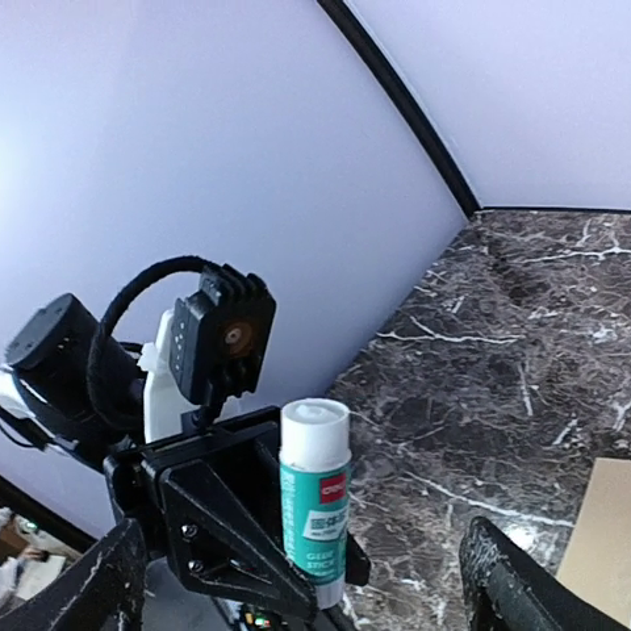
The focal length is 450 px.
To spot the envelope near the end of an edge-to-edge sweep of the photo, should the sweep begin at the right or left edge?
left
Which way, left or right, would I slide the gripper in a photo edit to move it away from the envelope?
left
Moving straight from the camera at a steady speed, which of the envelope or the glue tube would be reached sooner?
the glue tube
